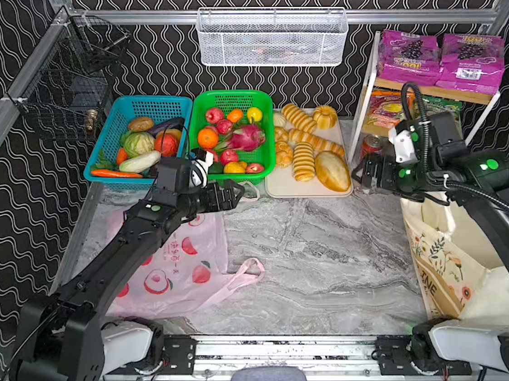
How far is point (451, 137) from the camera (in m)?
0.52
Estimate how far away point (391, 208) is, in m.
1.00
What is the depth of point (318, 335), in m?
0.79
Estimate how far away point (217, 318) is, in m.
0.82
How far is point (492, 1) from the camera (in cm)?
93.2
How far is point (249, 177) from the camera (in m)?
1.01
